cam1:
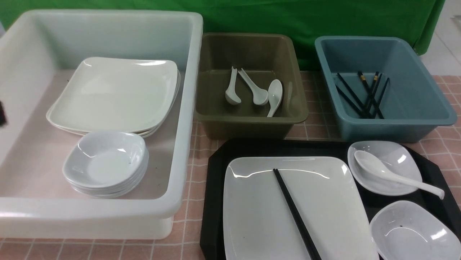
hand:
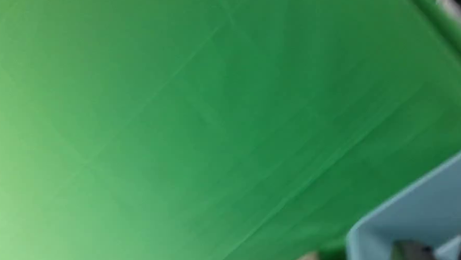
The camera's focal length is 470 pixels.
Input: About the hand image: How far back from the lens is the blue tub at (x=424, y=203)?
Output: In camera coordinates, the blue tub at (x=424, y=203) has a depth of 62.4 centimetres.
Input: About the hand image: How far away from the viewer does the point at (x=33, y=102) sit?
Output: The depth of the point at (x=33, y=102) is 76.0 centimetres.
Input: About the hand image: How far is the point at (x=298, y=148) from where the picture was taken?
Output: The picture puts the point at (x=298, y=148) at a depth of 66.9 centimetres.
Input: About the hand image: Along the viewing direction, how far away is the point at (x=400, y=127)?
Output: From the lens, the point at (x=400, y=127) is about 63.6 centimetres away.
